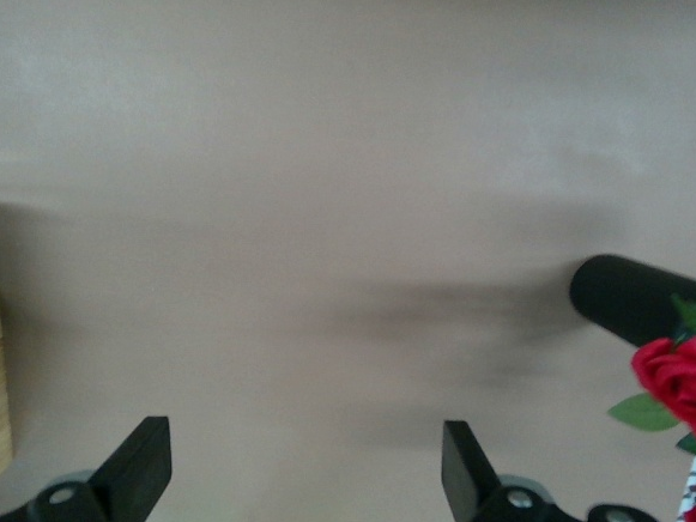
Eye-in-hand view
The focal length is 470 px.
How far is it from the spot at pixel (74, 192) over to the spot at pixel (536, 390)? Report lengths in cm. Answer in a sentence.
Answer: I get 66.8cm.
closer one? the spot at pixel (568, 125) / the spot at pixel (675, 277)
Tell me briefly.
Answer: The spot at pixel (675, 277), I think.
Measure how far the spot at pixel (473, 208) and the spot at pixel (123, 434) are from each other. Report lengths in cm. Answer in a sentence.
Answer: I'd say 56.4cm.
I need to know if the spot at pixel (123, 434) is closer than 30cm to the camera. Reply YES or NO.
Answer: NO
I'm wondering how far the spot at pixel (100, 244) is from the spot at pixel (568, 125). Report lengths in cm. Tell me briefly.
Answer: 60.9cm or so.
